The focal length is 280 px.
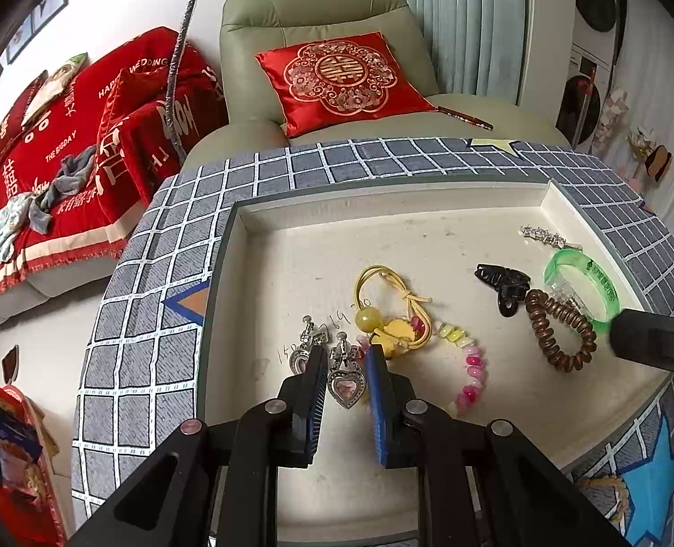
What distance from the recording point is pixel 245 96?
29.27 inches

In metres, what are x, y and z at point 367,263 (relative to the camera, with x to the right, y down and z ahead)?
(0.021, -0.007, 0.189)

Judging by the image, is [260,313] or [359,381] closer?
[359,381]

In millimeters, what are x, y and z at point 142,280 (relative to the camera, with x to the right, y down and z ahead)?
(-177, 5, 208)

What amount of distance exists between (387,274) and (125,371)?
0.659ft

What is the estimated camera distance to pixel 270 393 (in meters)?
0.136

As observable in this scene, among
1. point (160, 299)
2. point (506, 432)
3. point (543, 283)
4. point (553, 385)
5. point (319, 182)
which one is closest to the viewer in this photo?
point (506, 432)

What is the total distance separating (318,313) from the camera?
16.6 cm

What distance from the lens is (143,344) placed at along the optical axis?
0.166 metres

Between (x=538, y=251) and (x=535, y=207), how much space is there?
6.9 centimetres

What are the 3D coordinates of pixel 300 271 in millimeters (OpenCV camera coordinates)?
(-25, -1, 190)

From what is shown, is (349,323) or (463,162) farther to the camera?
(463,162)

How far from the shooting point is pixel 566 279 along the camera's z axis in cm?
16.5

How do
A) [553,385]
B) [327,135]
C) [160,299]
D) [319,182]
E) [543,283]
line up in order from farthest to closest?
1. [327,135]
2. [319,182]
3. [160,299]
4. [543,283]
5. [553,385]

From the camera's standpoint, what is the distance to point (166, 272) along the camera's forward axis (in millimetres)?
211

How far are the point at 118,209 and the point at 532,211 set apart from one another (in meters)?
0.870

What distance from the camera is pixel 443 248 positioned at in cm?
19.4

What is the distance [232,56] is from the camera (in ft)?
2.255

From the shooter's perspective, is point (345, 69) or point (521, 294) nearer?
point (521, 294)

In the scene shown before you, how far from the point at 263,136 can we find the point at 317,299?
53.4 centimetres

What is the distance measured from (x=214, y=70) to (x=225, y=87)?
1.450 feet

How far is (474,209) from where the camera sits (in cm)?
22.1

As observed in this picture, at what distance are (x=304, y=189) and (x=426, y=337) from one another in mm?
135
